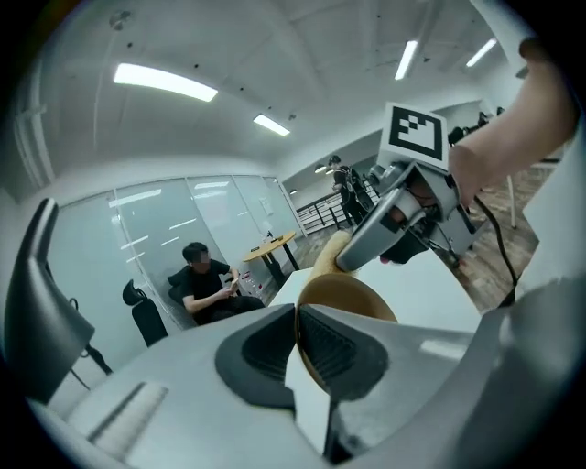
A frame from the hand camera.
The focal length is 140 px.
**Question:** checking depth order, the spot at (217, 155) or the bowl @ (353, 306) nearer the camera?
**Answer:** The bowl @ (353, 306).

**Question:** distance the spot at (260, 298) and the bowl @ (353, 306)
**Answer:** 2.21 m.

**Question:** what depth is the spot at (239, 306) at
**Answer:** 1.10 m.

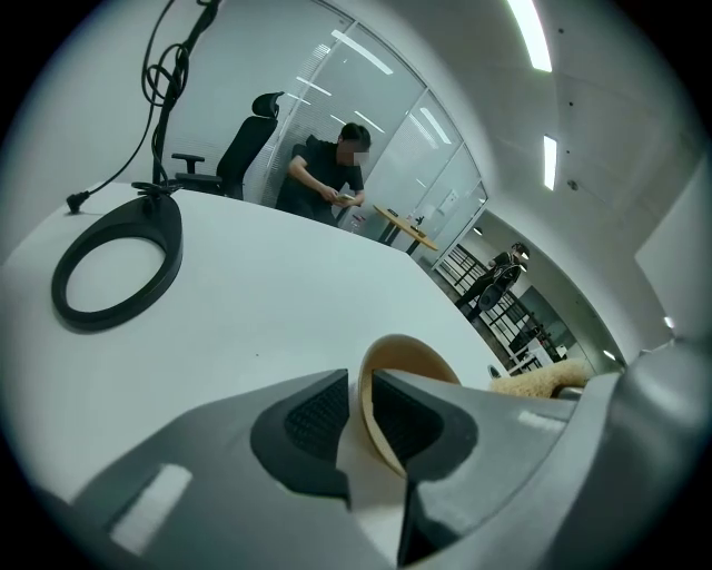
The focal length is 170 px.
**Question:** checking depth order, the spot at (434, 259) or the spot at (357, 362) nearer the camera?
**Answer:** The spot at (357, 362).

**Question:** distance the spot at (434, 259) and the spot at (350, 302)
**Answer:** 4.21 m.

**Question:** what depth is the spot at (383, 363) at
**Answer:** 0.14 m.

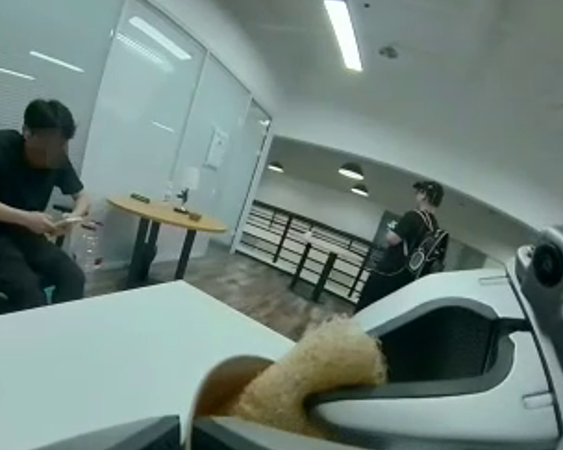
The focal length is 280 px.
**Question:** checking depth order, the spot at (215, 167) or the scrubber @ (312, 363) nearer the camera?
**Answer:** The scrubber @ (312, 363).

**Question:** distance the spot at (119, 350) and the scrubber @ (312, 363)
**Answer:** 0.33 m.

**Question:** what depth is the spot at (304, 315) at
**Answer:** 3.08 m.

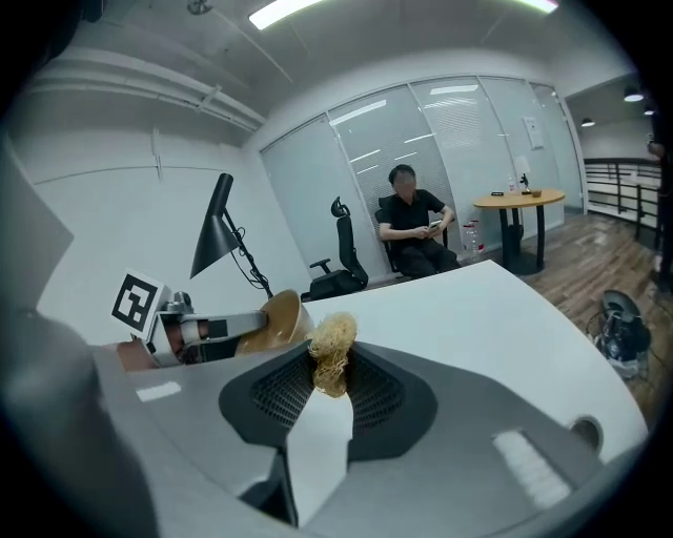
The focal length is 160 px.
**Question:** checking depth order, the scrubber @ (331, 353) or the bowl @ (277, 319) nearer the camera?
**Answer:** The scrubber.

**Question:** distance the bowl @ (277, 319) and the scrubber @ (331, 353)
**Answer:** 0.13 m.

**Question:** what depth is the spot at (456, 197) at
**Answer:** 1.48 m.

